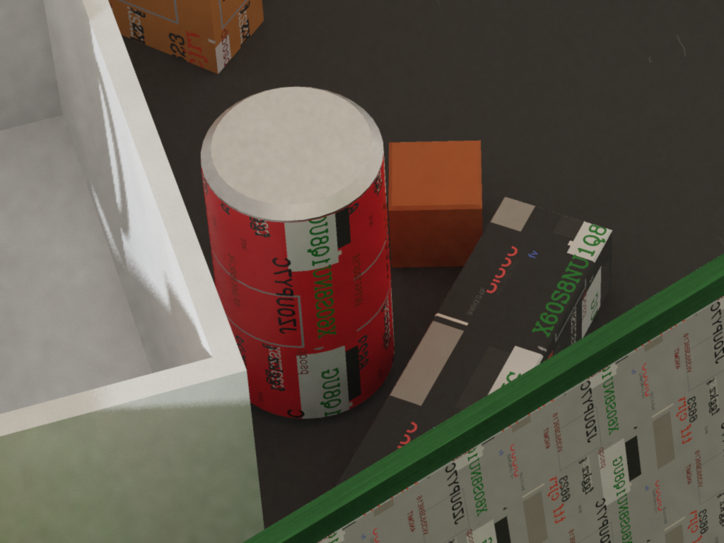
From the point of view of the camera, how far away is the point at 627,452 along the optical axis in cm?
98.8

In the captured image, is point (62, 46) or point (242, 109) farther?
point (62, 46)

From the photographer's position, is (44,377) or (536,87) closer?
(44,377)

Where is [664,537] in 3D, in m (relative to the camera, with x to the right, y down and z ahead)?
(0.098, 0.087, 1.022)

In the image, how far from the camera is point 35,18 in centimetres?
126.3

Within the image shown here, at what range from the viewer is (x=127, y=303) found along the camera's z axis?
1.24 meters

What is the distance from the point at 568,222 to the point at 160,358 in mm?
170

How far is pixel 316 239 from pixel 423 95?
20.6 cm

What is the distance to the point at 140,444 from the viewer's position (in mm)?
1009

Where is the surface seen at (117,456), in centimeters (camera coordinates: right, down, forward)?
(-7.9, 5.9, 101.0)

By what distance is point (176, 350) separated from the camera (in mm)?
1106

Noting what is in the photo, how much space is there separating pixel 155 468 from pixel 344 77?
33.8cm

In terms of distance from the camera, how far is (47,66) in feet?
4.21

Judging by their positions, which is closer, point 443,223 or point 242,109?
point 242,109

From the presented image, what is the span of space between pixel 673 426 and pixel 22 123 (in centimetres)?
40.6

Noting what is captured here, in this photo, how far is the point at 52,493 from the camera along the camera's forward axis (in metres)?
1.01

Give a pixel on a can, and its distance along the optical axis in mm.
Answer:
(302,248), 1122 mm

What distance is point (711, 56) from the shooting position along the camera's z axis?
4.329 feet
